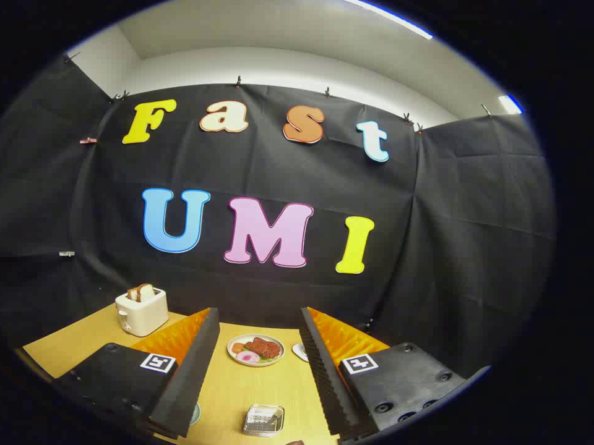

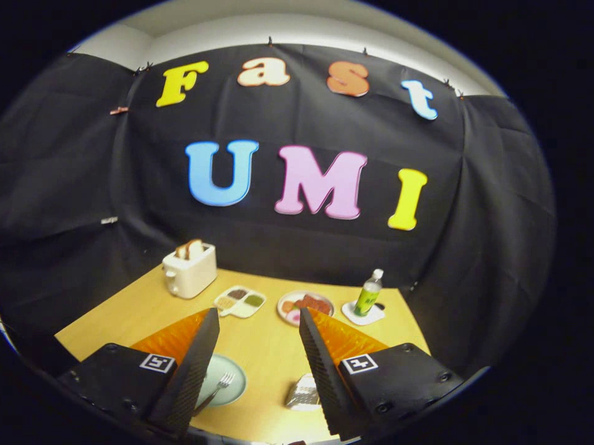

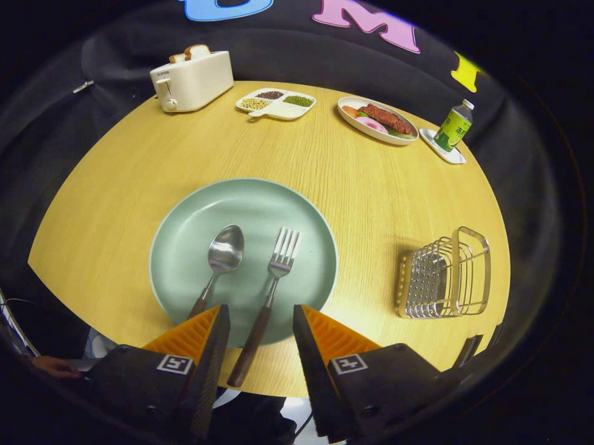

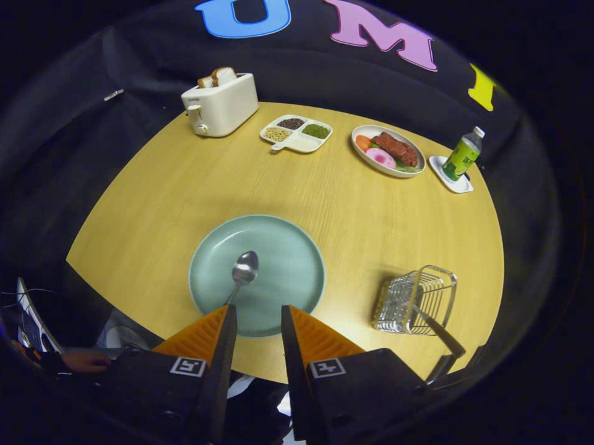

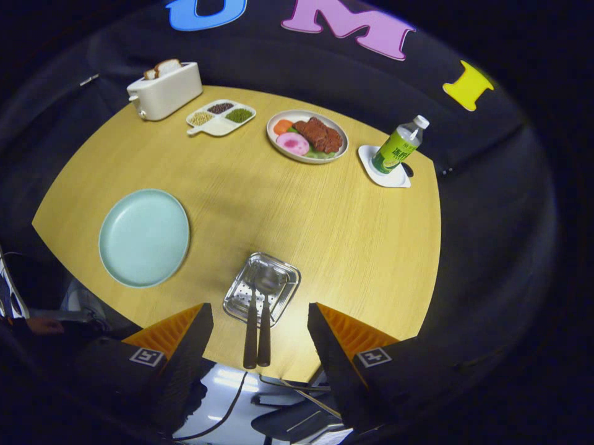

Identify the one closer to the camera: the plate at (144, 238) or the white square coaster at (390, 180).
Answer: plate
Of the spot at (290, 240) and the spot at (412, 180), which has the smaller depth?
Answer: spot at (290, 240)
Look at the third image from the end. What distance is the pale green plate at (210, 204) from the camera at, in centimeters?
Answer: 23.1
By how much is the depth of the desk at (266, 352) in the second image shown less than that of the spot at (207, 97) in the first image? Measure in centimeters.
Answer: 45.7
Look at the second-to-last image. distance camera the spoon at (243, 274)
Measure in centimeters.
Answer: 28.2
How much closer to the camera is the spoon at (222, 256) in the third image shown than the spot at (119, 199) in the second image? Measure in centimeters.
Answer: 61.7
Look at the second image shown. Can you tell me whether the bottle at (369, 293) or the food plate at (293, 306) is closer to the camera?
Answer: bottle
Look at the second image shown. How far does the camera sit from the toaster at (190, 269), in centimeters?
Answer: 59.9
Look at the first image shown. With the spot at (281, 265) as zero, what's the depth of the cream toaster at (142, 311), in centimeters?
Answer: -42.8
